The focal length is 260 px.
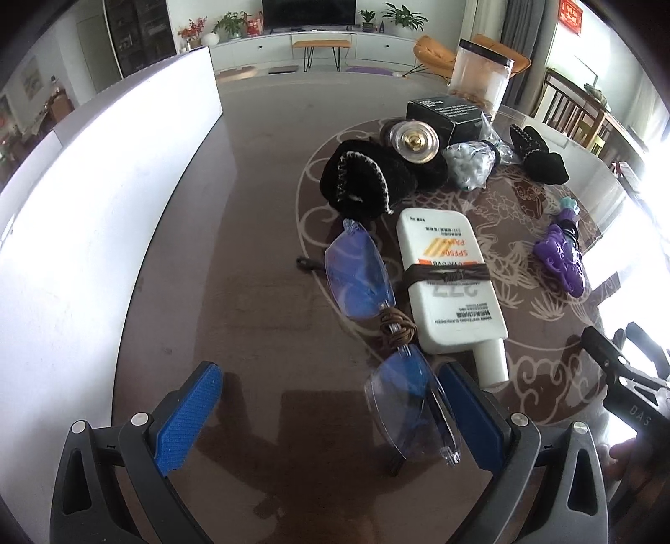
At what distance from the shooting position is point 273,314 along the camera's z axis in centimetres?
13.2

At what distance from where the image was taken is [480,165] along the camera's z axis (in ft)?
0.505

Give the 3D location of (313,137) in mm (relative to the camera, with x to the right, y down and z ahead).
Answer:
(-14, -144, 212)

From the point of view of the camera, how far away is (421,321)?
0.370 ft

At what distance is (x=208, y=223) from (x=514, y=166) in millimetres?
312

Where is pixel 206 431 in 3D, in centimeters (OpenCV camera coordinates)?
(-6.0, 6.9, 10.4)

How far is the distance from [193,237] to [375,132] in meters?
0.192

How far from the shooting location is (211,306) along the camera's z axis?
0.134 metres

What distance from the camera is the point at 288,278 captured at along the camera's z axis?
0.142 meters

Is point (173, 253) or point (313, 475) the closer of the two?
point (313, 475)

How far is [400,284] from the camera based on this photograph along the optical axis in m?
0.140

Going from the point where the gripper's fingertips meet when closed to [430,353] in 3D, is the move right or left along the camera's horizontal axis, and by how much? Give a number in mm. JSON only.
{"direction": "right", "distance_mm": 50}

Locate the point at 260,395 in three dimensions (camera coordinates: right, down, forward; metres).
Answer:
(-0.033, 0.050, 0.114)

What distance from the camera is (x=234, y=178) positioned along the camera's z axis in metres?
0.185

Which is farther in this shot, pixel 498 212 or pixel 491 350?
pixel 498 212

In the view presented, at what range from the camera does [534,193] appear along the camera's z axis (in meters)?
0.191

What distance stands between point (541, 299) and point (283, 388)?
0.578 ft

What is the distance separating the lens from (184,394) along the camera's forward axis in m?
0.079

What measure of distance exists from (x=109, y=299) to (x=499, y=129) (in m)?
0.471

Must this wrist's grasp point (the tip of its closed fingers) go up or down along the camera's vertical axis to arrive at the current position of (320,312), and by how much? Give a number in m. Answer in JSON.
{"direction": "up", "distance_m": 0.024}

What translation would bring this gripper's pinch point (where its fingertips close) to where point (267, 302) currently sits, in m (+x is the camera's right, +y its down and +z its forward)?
(-0.032, -0.029, 0.005)

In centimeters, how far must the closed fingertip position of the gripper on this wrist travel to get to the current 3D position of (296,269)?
5.2

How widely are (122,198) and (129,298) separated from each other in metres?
0.067

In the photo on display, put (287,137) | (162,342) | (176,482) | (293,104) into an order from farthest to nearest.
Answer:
(293,104) > (287,137) > (162,342) > (176,482)

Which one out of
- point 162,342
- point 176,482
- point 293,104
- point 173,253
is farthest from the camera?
point 293,104

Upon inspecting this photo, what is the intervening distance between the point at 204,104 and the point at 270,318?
0.251 meters

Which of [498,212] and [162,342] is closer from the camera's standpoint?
[162,342]
